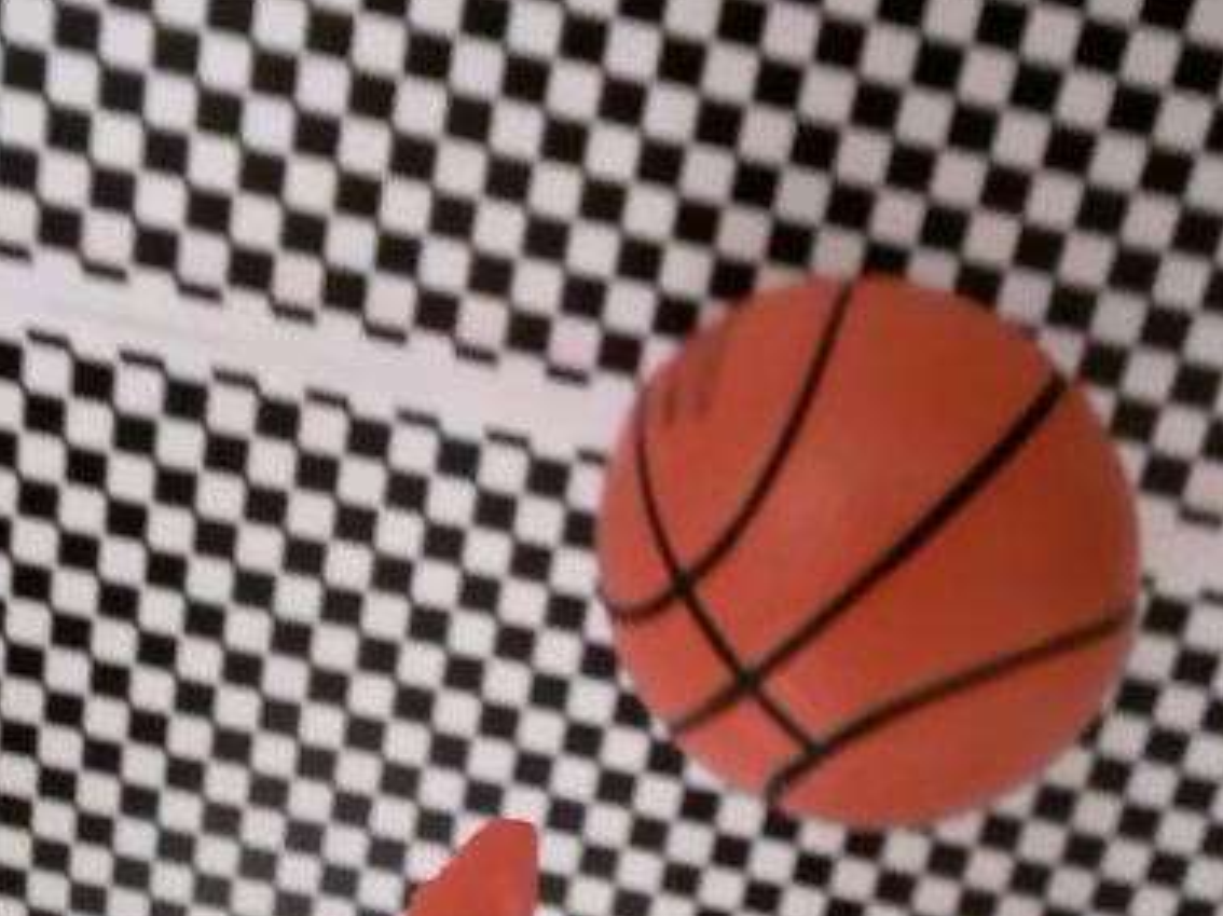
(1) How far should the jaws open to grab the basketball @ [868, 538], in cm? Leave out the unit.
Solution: 5.7
